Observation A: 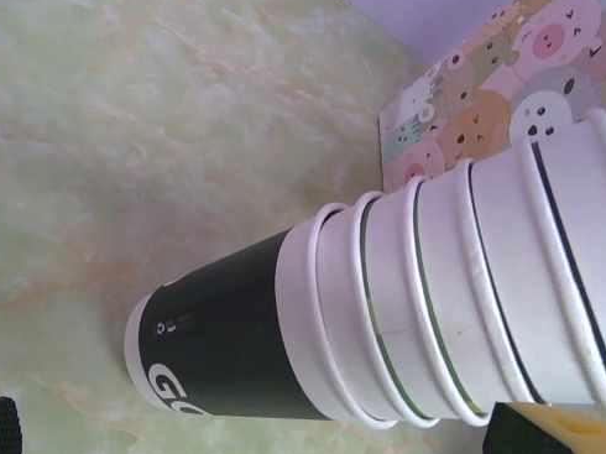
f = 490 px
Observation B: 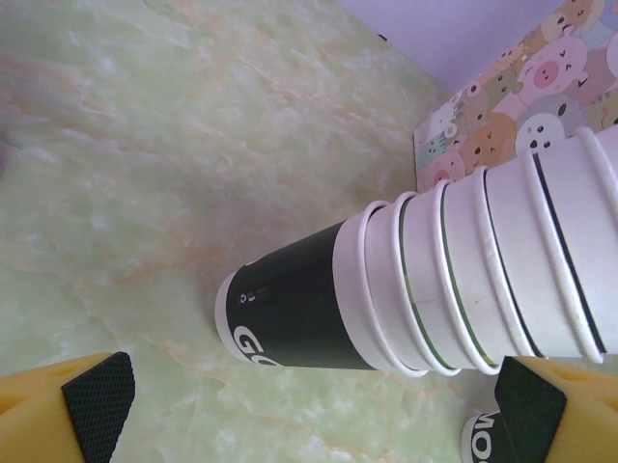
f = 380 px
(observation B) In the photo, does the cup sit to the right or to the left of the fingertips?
Right
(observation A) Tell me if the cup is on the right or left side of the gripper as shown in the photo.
Right
